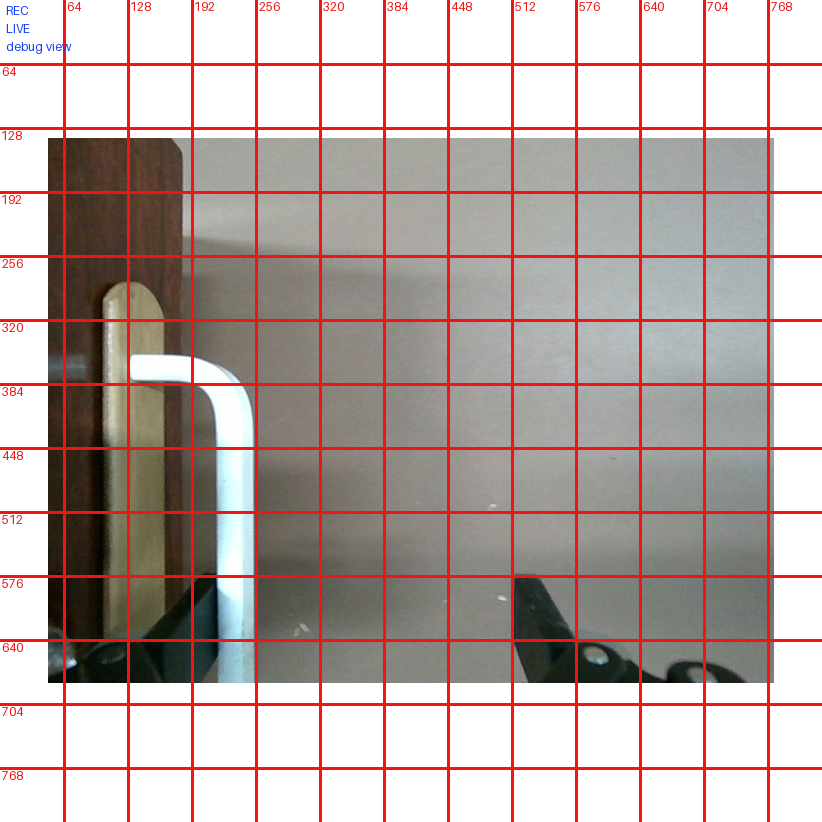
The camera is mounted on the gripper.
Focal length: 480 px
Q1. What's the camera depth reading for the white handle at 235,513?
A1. 5.3 inches.

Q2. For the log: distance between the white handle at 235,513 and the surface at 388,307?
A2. 7.1 inches.

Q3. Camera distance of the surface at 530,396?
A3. 11.3 inches.

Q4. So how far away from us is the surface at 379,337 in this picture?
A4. 11.3 inches.

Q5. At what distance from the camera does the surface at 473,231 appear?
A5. 11.3 inches.

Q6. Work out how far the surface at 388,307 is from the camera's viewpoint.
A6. 11.3 inches.

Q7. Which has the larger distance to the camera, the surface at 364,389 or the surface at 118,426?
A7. The surface at 364,389.

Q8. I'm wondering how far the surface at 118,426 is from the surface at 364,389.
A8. 6.3 inches.

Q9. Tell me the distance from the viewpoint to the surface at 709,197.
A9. 11.3 inches.

